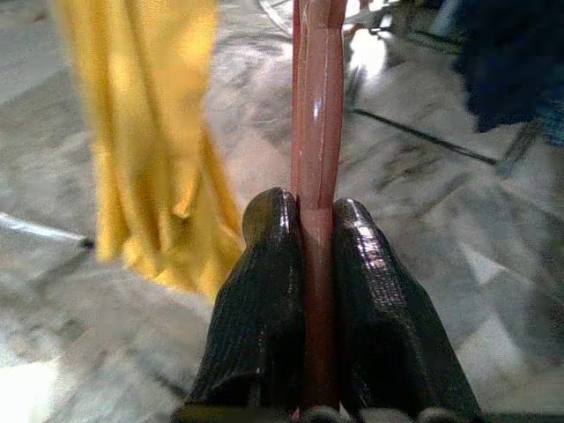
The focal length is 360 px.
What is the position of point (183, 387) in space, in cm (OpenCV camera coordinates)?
(-21.0, 37.3, 75.3)

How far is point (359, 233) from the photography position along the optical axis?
0.245ft

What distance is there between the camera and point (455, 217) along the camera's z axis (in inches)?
41.95

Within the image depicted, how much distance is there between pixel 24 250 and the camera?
0.894 metres

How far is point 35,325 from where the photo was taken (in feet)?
2.629

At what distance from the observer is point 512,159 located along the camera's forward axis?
1124 mm

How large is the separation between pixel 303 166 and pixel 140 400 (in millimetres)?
818

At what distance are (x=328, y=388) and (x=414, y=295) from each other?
0.89 inches

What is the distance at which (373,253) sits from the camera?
0.069m

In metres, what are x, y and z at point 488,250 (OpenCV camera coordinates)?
(0.578, 0.114, 1.005)

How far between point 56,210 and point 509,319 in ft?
3.986

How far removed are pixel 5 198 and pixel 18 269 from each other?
23.1 centimetres

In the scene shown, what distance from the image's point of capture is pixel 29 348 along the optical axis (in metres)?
0.775

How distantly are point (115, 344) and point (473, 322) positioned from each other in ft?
2.792

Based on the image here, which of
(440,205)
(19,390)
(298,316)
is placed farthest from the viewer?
(440,205)

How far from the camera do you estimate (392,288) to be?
6.3 cm

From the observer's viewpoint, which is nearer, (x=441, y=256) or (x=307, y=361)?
(x=307, y=361)

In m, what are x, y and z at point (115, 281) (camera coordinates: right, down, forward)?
(-0.408, 0.174, 0.869)

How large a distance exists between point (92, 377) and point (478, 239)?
1.036m

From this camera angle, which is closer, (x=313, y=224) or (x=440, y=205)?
(x=313, y=224)

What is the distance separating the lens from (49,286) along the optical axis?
85.0 centimetres

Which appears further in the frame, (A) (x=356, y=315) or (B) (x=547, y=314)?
(B) (x=547, y=314)

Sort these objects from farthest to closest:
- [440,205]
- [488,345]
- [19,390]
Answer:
1. [440,205]
2. [488,345]
3. [19,390]
